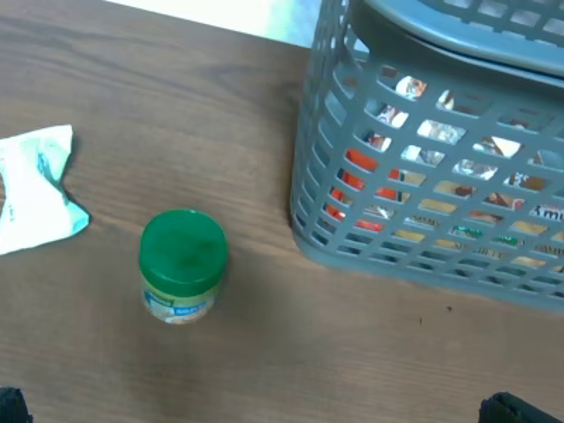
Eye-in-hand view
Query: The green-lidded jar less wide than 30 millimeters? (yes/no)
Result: No
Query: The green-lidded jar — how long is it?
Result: 93 millimeters
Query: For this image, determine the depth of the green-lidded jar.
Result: 344 millimeters
